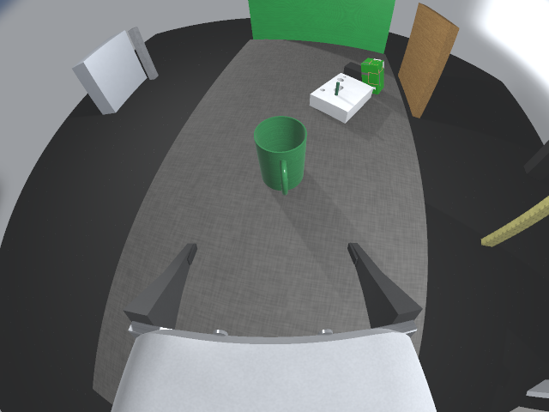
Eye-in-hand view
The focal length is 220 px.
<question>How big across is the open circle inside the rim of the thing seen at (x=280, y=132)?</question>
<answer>7.8 centimeters</answer>
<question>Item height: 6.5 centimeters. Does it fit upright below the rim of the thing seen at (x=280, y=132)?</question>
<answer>yes</answer>
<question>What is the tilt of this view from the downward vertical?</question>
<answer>27 degrees</answer>
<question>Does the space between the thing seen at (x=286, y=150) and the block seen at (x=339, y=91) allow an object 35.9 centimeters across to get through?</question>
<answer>no</answer>
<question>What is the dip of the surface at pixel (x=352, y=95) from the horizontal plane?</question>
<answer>0 degrees</answer>
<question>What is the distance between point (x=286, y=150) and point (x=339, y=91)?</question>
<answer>25.2 centimeters</answer>
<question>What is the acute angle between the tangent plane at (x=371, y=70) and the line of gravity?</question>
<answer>0 degrees</answer>
